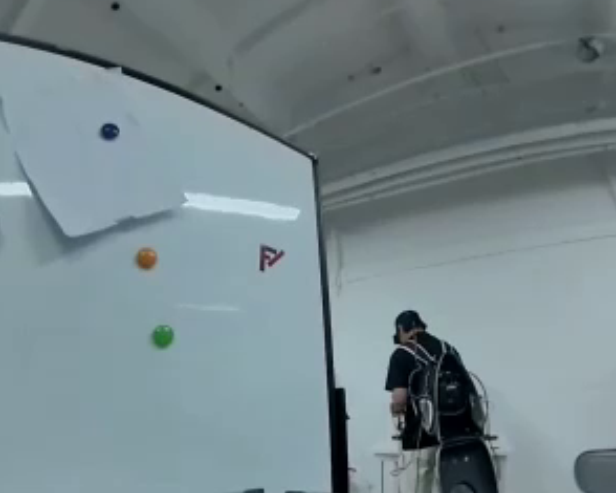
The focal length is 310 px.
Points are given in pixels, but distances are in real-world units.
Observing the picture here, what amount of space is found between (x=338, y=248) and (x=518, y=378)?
2.108 meters

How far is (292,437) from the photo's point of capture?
492 mm

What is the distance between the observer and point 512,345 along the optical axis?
2217 mm

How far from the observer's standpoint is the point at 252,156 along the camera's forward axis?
700mm

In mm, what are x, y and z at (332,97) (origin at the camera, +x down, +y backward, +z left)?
(-1506, -3225, -249)

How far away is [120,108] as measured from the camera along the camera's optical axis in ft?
1.695

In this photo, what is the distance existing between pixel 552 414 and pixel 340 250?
2.449 metres

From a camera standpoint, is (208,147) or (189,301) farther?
(208,147)

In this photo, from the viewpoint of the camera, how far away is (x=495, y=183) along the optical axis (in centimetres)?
282.5

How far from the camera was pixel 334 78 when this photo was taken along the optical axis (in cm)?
302.9

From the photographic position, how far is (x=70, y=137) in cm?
43.1

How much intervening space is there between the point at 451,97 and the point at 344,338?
2.464 m

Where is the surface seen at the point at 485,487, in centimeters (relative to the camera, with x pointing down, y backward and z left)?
(122.7, -127.0, -100.7)

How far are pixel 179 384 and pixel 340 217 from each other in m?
3.270

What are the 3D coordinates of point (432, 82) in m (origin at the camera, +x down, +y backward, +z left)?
(-1.516, -2.811, -1.116)

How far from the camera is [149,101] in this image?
567 mm

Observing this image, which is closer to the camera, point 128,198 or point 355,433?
point 128,198

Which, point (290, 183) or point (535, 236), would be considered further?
point (535, 236)

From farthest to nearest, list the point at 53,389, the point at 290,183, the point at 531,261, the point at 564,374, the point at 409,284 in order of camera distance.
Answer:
the point at 409,284 → the point at 531,261 → the point at 564,374 → the point at 290,183 → the point at 53,389

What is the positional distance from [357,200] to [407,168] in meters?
0.564

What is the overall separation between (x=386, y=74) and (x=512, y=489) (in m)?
3.728

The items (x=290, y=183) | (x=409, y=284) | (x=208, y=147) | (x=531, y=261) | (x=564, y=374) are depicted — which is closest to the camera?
(x=208, y=147)

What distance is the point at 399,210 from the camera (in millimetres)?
3243
